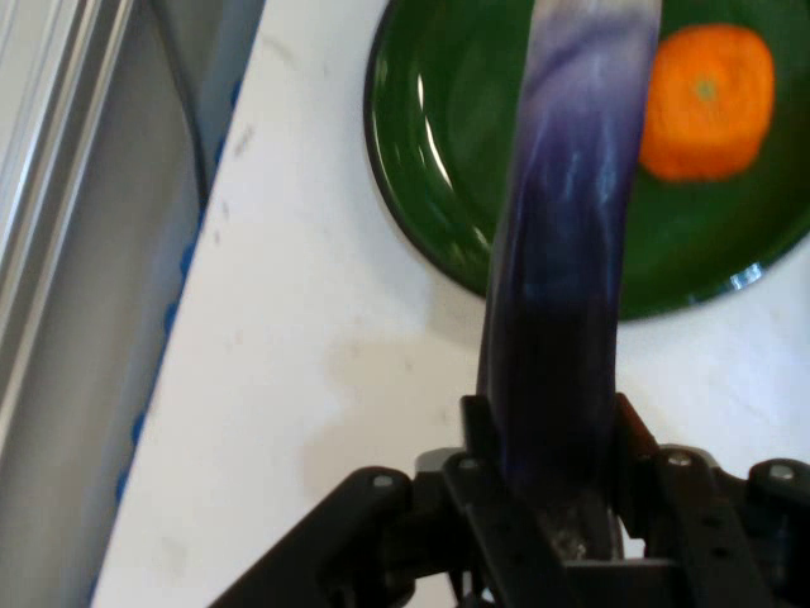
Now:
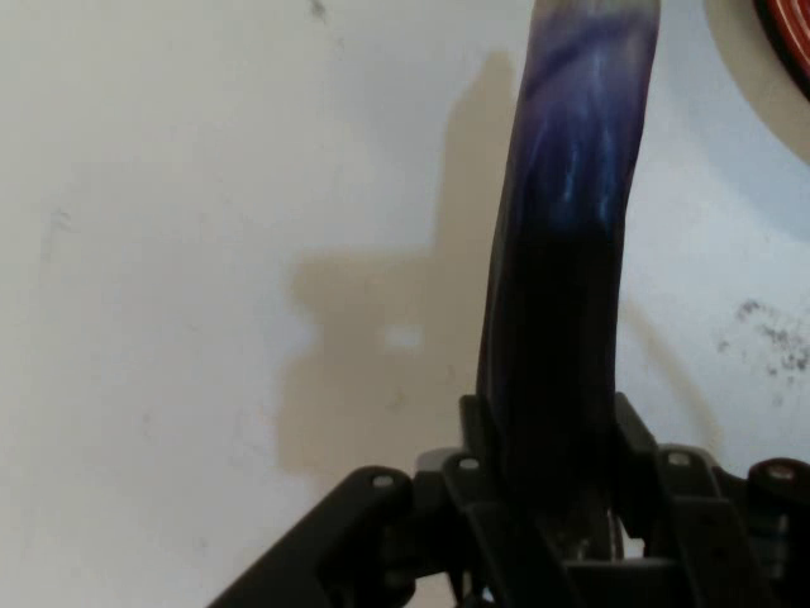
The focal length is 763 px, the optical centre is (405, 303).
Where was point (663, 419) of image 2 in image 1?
out of view
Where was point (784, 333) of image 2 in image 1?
out of view
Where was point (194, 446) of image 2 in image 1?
out of view
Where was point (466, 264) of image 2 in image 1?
out of view
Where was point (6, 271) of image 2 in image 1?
out of view
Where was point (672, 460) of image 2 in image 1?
on the gripper
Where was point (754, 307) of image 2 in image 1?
out of view
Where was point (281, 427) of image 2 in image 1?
out of view
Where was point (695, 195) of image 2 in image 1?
out of view
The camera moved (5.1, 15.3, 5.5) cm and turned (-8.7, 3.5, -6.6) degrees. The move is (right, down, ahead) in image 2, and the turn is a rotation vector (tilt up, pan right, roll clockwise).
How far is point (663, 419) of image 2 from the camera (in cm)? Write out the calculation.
In image 1: out of view, so can't triangulate
Estimated depth: about 31.5 cm
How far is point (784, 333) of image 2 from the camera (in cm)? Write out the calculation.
In image 1: out of view, so can't triangulate
Estimated depth: about 30.5 cm
